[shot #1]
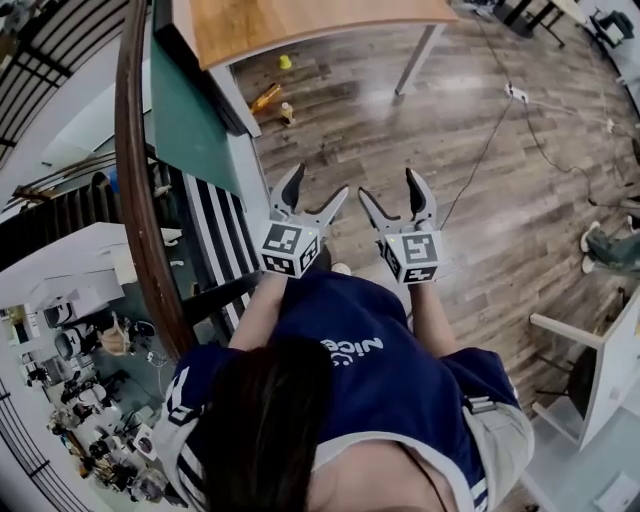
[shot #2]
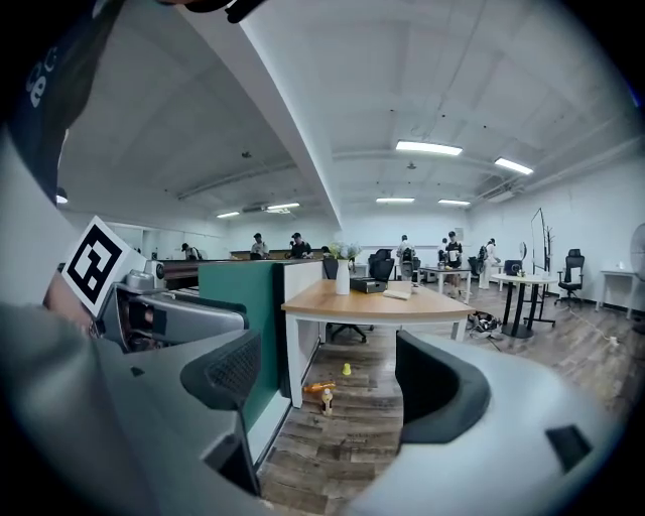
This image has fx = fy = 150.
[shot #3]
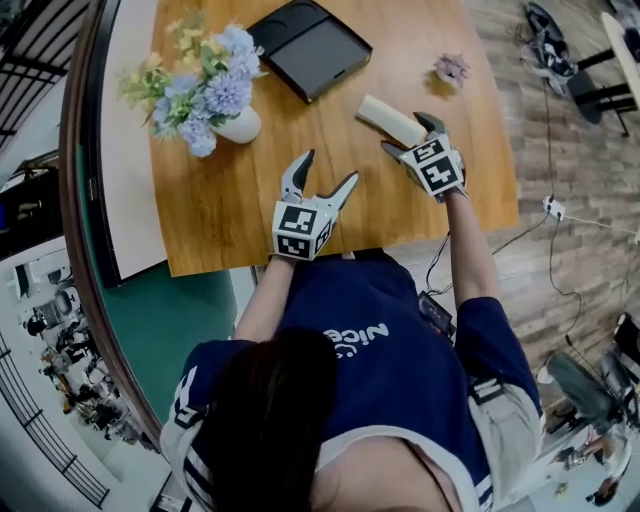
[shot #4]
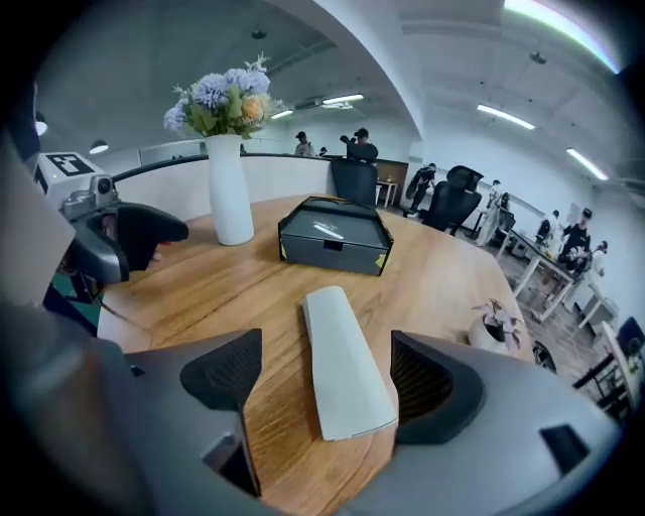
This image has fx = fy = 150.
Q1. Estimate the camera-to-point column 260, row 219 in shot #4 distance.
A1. 1.6 feet

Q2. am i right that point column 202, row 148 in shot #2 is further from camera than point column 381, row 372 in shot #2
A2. yes

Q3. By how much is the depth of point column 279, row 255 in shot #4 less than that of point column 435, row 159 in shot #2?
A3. 8.6 feet

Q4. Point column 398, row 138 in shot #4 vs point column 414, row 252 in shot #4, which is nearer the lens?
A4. point column 414, row 252 in shot #4

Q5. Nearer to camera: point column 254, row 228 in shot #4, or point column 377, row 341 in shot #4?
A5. point column 377, row 341 in shot #4

